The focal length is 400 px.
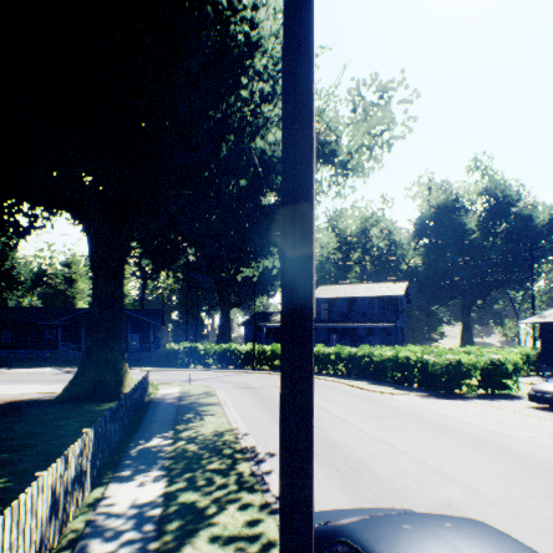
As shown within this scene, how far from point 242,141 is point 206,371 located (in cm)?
2236

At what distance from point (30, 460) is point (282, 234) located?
1035cm

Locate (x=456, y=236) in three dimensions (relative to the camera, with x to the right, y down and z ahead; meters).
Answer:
(33.21, -7.07, 77.51)

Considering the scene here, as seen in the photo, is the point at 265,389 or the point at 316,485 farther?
the point at 265,389

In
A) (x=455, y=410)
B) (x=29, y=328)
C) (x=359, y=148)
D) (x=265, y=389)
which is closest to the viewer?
(x=455, y=410)

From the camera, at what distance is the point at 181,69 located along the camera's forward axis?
14.1 metres

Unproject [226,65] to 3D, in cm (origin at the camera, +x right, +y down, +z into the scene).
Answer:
(-183, -733, 1468)

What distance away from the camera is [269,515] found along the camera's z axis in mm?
6524

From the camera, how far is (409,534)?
3.04 m

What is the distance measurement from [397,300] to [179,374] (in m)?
28.1

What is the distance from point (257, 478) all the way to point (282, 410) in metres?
6.85

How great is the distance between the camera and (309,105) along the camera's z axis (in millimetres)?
2638

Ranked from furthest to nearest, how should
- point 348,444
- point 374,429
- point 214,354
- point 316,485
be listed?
point 214,354, point 374,429, point 348,444, point 316,485

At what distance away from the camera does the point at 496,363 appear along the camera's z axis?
928 inches

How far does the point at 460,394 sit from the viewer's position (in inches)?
895

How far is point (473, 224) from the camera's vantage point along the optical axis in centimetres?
8107

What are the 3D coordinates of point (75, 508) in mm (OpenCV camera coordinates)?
(-3474, 4016, 6324)

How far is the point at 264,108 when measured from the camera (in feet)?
53.8

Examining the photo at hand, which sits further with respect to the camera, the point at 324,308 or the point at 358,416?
the point at 324,308

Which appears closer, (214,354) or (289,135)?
(289,135)

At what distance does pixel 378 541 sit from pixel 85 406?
54.9 ft

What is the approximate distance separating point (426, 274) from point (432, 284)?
7.70 feet

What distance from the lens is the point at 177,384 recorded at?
23914mm
